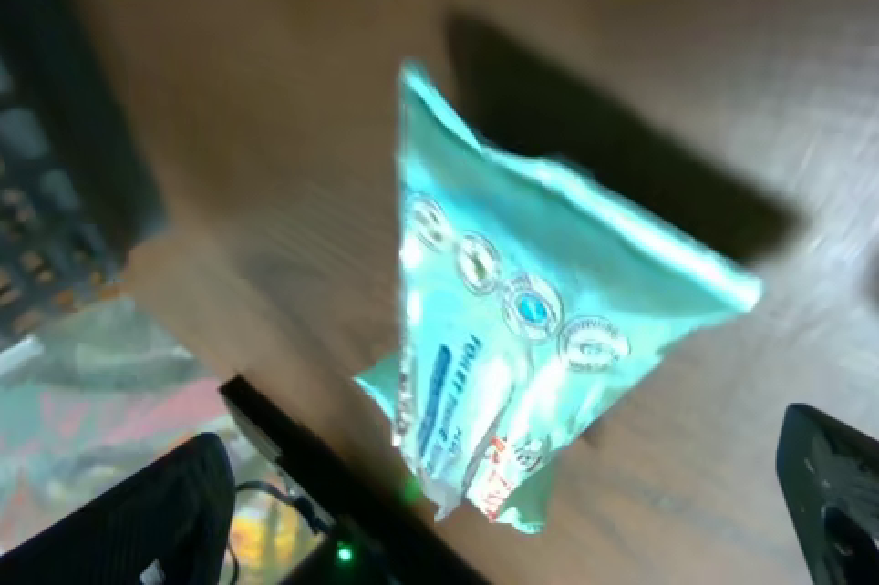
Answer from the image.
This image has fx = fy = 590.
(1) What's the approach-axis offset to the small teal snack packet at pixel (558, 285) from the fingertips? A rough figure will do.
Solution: 0.03 m
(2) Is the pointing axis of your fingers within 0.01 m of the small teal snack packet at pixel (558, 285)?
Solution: no
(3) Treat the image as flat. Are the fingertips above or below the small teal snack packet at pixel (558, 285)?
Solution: below
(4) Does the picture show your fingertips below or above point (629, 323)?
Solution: below
